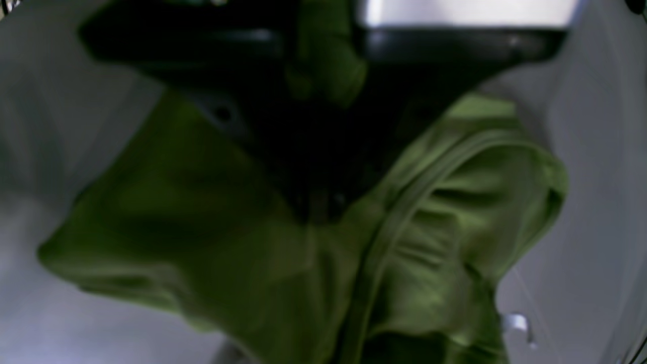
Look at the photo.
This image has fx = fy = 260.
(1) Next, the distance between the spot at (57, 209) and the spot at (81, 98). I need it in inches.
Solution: Approximately 1.6 in.
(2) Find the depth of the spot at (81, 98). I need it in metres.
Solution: The spot at (81, 98) sits about 0.096 m away.
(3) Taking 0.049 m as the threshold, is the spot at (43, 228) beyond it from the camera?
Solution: Yes
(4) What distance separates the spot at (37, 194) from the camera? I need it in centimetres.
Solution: About 9.1 cm.
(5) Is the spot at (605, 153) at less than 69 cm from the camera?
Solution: Yes
